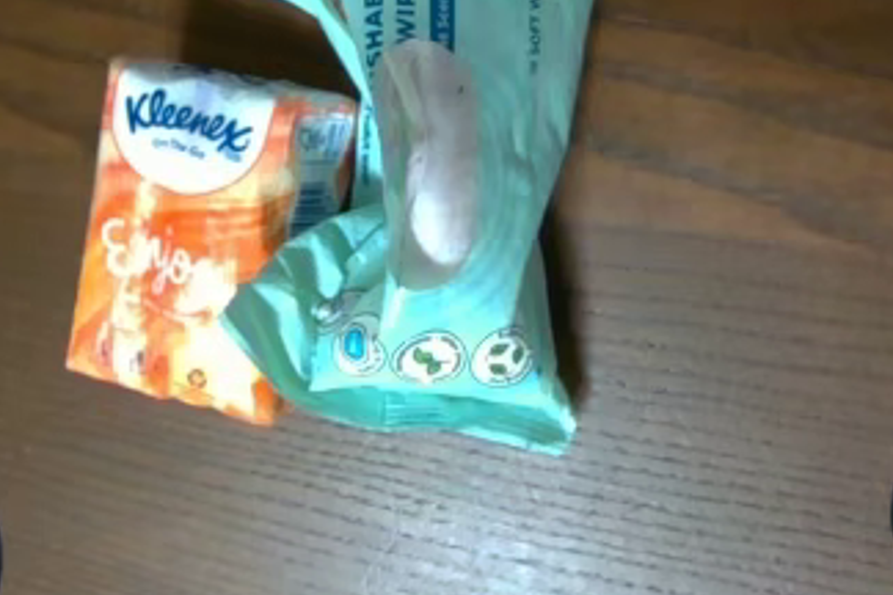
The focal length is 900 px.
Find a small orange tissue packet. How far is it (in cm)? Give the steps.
Position in the image: (227, 147)
Opposite edges: (179, 397), (239, 74)
Apparent size = sqrt((239 - 179)^2 + (397 - 74)^2) = 329 px
Actual size: about 7.2 cm
Depth = focal length * actual size / apparent size = 900 * 7.2 / 329 = 19.7 cm
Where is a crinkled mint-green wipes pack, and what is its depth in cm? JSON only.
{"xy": [387, 320], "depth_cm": 16.2}
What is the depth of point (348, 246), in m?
0.187
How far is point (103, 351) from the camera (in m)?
0.200
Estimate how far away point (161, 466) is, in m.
0.234
